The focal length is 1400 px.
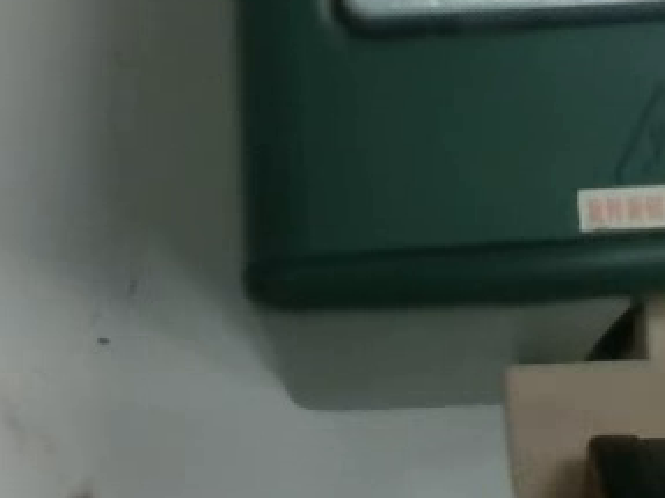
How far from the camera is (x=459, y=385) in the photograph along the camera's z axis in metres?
0.31

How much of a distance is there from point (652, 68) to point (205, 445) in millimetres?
188

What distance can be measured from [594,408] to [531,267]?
0.02 meters

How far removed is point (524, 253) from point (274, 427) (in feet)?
0.55

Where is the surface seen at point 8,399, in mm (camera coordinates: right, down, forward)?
(-83, 39, 364)

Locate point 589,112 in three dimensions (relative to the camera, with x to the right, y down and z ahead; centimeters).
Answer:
(3.8, -2.0, 20.7)

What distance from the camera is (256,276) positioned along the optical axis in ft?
0.69

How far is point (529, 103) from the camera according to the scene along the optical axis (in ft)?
0.68

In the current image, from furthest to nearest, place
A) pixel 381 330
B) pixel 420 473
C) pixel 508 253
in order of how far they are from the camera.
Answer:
pixel 420 473 → pixel 381 330 → pixel 508 253

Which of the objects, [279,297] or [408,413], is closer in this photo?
[279,297]

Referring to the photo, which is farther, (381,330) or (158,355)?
(158,355)

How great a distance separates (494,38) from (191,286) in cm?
17.5

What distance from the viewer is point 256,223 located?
210mm

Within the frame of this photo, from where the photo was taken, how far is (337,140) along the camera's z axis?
20.8 cm

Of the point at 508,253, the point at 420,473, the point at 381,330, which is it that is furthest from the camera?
the point at 420,473

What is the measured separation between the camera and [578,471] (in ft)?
0.68

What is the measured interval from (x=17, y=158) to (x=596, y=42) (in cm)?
20.9

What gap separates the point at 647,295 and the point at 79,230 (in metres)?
0.20

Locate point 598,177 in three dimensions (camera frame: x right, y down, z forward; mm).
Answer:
(39, -11, 205)

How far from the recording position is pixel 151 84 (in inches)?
15.00

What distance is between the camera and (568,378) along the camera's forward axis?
0.21 meters

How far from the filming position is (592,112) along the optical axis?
207 mm
